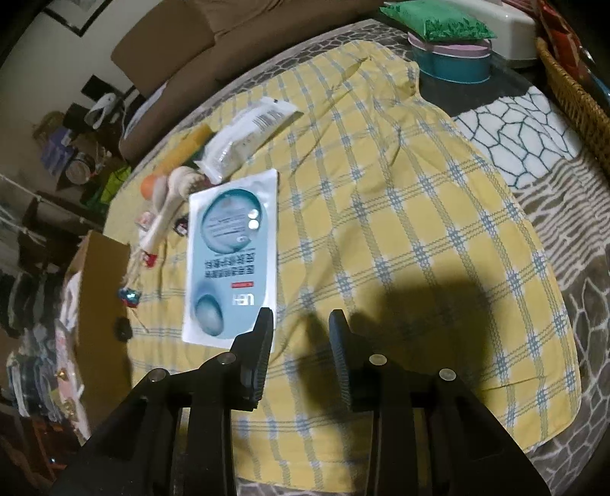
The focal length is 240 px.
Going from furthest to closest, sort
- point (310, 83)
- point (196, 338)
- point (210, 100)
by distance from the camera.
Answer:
1. point (210, 100)
2. point (310, 83)
3. point (196, 338)

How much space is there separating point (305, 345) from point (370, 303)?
0.182ft

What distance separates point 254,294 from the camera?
0.192 metres

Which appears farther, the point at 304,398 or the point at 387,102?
the point at 387,102

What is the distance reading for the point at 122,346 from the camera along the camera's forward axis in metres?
0.260

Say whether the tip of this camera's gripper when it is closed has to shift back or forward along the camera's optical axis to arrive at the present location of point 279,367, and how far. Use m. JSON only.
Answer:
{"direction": "forward", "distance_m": 0.033}

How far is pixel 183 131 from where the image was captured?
1.256 feet

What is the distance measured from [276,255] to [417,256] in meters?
0.110

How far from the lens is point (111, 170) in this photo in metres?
0.956

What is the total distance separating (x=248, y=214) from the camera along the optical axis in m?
0.216

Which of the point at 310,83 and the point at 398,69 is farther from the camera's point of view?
the point at 310,83

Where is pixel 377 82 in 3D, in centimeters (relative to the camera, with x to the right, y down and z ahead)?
(8.1, -17.8, 18.6)

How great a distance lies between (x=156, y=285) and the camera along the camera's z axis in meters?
0.264

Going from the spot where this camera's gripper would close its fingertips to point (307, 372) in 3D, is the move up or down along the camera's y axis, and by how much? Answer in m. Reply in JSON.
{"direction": "down", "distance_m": 0.048}

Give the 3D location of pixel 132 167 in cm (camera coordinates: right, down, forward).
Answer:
(-94.7, -48.8, 101.9)

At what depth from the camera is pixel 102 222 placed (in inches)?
41.93

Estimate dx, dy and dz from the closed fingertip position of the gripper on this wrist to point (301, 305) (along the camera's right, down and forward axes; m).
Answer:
(0.000, 0.001, 0.042)

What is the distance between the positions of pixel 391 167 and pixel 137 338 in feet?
1.203

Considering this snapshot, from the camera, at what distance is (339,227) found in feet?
0.580

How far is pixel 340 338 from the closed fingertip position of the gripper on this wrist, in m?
0.040

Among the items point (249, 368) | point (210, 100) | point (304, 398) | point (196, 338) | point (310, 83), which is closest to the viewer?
point (249, 368)

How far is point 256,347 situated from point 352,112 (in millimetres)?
231

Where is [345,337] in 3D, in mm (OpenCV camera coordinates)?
(19, 35, 92)

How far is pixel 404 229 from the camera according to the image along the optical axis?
0.153m

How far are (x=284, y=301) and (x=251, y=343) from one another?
89 mm

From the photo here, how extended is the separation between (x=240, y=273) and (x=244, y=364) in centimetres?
13.3

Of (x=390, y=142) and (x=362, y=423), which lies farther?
(x=390, y=142)
